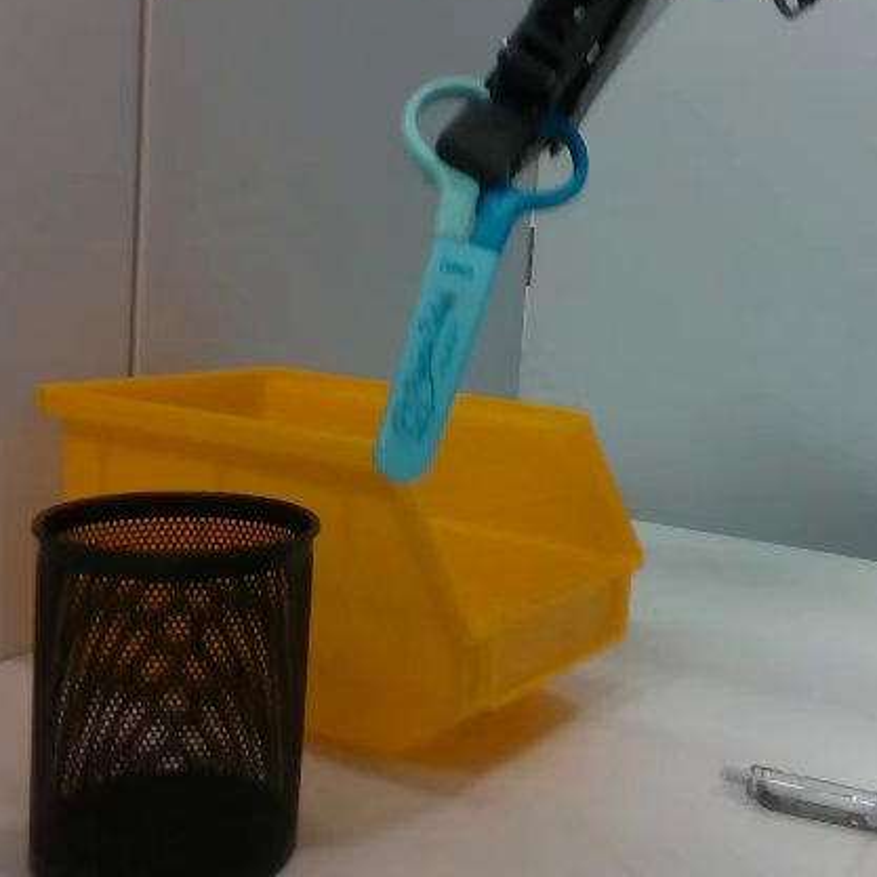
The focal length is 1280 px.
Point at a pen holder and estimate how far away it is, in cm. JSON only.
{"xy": [171, 661], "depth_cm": 36.1}
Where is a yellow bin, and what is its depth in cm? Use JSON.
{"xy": [442, 562], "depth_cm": 45.1}
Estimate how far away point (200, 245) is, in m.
0.64
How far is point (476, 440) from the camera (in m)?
0.59
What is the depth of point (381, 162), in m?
0.77
